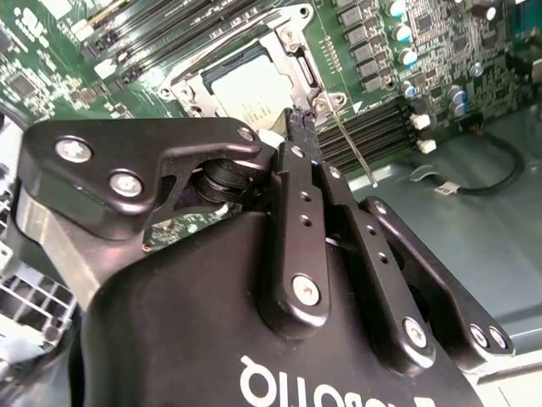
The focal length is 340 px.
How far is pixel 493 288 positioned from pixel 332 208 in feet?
0.338

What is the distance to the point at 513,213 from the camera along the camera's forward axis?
178 mm

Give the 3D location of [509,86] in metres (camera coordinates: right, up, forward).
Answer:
(0.156, 0.075, 0.215)

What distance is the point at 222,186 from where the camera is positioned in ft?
0.380

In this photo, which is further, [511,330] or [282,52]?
[282,52]

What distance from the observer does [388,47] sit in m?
0.198

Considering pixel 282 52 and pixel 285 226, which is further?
pixel 282 52

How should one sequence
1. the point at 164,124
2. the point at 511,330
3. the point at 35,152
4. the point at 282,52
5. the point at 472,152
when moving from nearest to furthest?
the point at 35,152 < the point at 164,124 < the point at 511,330 < the point at 282,52 < the point at 472,152

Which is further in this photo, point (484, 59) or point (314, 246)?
point (484, 59)

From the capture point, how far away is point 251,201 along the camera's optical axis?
0.120 meters

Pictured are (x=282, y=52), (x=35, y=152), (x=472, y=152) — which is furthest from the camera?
(x=472, y=152)

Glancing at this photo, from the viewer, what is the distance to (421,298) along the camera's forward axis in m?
0.107

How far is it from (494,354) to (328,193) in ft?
0.215

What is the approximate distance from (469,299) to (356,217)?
0.043 meters

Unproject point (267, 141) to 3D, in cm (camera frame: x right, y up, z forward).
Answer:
(-0.1, 2.5, 14.0)

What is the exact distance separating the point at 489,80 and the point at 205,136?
0.203m

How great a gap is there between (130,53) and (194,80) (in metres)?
0.038

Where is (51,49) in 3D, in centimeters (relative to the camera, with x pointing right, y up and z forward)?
(-12.6, 8.9, 19.2)

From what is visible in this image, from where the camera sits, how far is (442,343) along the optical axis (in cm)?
9.3

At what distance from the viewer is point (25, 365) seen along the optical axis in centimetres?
24.6

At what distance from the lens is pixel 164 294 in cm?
6.1

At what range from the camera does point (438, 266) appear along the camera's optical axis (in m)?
0.110

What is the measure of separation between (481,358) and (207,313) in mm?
73
